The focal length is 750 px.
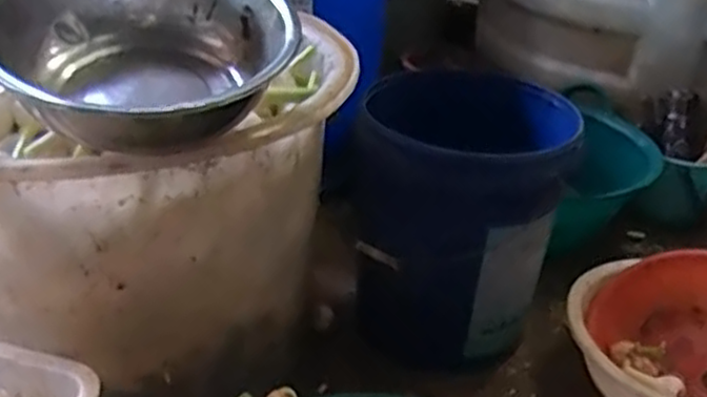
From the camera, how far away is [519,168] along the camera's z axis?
2.992 ft

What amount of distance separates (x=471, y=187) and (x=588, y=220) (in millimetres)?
485

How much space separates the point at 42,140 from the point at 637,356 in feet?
2.78

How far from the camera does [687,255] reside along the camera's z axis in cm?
110.3

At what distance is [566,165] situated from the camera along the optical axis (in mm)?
946

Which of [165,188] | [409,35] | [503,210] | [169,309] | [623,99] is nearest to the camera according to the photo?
[165,188]

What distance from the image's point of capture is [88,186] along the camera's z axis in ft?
2.37

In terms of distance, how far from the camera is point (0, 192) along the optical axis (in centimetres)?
72.9

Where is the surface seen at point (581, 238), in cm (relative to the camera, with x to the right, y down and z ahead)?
(40.9, 7.3, 134.2)

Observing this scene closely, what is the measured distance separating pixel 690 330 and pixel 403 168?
19.77 inches

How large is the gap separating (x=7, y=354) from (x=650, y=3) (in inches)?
51.90

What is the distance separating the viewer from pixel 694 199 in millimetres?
1482

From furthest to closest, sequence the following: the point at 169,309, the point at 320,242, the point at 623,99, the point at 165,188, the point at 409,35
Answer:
the point at 409,35 > the point at 623,99 > the point at 320,242 > the point at 169,309 > the point at 165,188

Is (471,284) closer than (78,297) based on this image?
No

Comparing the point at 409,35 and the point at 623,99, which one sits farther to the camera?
the point at 409,35

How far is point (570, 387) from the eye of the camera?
1116 mm

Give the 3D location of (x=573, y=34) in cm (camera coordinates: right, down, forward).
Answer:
(46.9, -35.1, 159.0)

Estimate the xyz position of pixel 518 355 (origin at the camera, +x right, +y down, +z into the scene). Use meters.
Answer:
(0.249, 0.238, 1.131)

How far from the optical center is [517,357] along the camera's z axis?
1125 mm

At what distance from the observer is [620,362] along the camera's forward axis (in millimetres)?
1086

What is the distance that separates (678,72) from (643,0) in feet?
0.56

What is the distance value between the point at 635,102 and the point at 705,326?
61.3 centimetres

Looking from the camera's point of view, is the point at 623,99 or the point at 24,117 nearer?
the point at 24,117
